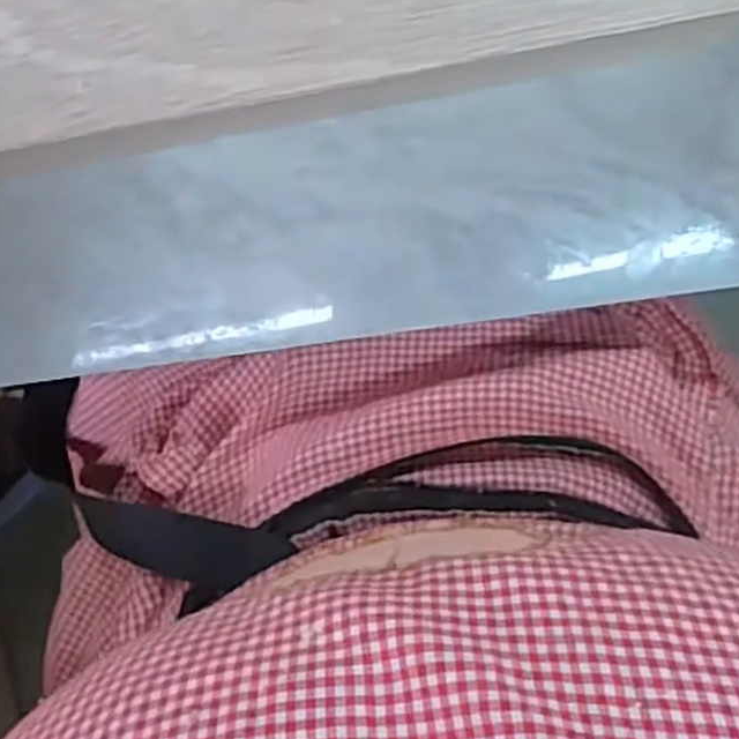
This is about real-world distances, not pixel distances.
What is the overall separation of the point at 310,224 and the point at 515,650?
21.5 centimetres

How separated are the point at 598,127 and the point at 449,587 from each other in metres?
0.217

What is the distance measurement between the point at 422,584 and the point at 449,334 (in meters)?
0.227

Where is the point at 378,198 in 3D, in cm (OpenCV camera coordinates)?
(0.5, -7.1, 36.2)

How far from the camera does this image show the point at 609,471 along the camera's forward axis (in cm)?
36.0

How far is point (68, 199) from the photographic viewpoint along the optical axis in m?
0.368

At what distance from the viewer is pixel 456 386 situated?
38.9 cm

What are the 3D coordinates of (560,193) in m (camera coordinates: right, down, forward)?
(0.079, -0.073, 0.359)

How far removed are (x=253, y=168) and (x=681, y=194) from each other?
0.174 metres

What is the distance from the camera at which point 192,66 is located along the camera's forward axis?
10.60 inches

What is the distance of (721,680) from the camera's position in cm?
18.5

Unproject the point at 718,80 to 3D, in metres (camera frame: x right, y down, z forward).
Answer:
(0.141, -0.117, 0.347)

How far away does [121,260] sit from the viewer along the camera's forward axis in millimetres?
374

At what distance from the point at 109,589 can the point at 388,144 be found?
0.224m

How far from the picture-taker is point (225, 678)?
204 mm

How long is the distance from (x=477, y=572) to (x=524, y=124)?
20.3 centimetres

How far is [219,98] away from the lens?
0.880 ft

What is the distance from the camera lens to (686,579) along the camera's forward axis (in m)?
0.211
